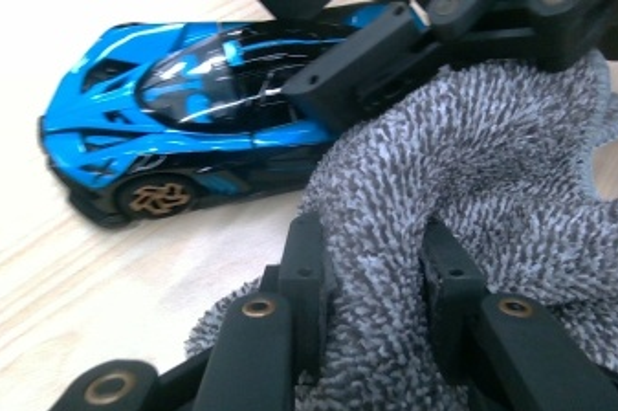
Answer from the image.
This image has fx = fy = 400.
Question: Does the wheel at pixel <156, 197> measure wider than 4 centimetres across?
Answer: No

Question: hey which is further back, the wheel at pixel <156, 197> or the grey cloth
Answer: The wheel

